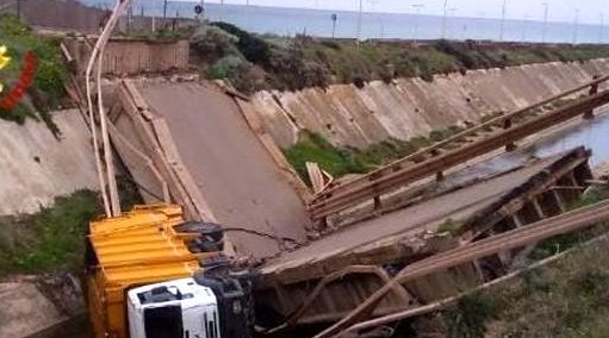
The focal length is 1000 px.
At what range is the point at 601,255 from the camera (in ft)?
39.7

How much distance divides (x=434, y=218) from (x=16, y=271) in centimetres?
772

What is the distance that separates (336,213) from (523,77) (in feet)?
150

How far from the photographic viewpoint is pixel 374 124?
39181 millimetres

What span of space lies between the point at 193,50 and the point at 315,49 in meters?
11.4

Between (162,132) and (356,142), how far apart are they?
13.5 m

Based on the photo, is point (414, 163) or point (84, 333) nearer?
point (84, 333)

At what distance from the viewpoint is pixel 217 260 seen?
1636 cm

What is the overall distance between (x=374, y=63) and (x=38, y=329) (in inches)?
1180

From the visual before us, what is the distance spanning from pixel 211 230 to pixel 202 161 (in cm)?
582

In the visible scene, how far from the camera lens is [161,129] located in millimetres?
23463

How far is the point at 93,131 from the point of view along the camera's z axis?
23.4 metres

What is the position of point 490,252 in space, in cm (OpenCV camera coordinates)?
(270, 122, 1451)

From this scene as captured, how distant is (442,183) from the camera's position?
84.7ft

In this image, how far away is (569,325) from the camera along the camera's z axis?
9.84 metres

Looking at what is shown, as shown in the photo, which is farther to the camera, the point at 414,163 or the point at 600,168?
the point at 600,168

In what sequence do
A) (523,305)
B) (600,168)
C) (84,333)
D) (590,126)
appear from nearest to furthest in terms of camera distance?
1. (523,305)
2. (84,333)
3. (600,168)
4. (590,126)

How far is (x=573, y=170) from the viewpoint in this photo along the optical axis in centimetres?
2083

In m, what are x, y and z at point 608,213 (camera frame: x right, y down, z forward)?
(4.50, 0.66, 14.82)

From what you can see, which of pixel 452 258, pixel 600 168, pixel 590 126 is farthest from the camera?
pixel 590 126

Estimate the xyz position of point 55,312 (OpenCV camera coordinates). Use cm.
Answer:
(-450, 259, 1811)

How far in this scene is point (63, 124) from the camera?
24.2 meters

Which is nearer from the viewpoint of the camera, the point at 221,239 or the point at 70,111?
the point at 221,239
